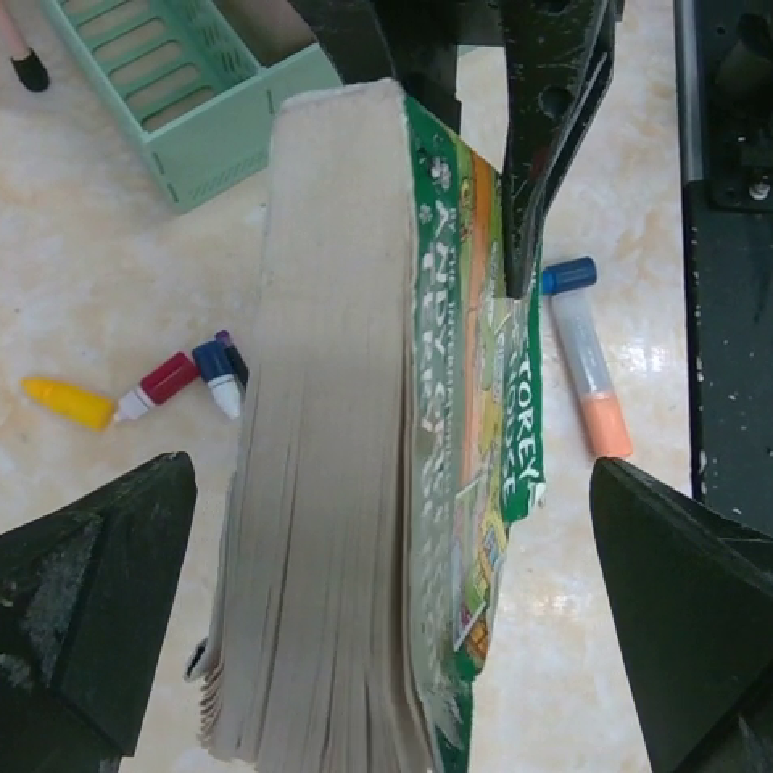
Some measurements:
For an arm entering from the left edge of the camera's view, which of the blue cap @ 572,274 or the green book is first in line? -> the green book
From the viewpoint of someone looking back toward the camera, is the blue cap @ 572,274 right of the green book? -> no
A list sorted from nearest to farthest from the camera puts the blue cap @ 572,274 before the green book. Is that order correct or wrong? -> wrong
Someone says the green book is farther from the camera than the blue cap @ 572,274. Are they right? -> no
